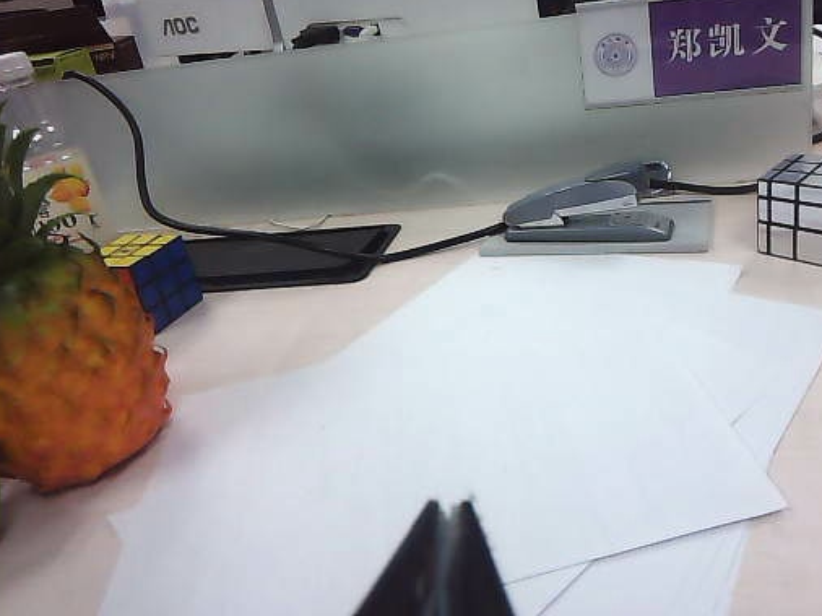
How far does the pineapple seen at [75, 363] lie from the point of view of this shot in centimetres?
37.6
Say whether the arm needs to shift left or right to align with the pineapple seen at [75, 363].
left
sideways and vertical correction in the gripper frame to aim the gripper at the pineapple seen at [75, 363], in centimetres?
21.9 to the left; 17.5 down
